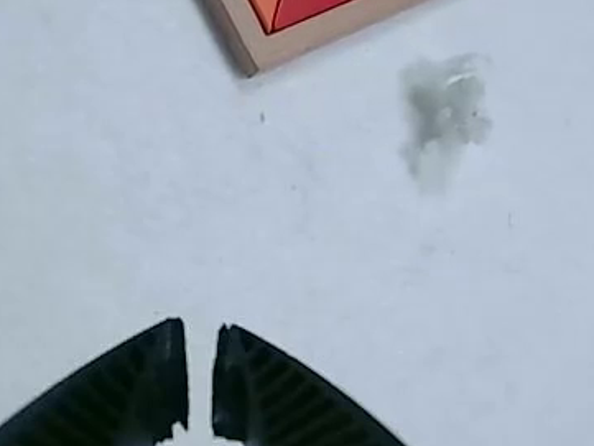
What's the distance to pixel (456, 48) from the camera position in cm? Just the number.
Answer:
31.9
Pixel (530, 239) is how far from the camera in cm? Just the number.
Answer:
31.9
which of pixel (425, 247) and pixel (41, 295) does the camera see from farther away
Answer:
pixel (425, 247)
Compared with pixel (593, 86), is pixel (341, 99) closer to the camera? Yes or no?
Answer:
Yes.
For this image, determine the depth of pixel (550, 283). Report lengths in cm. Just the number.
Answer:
31.9
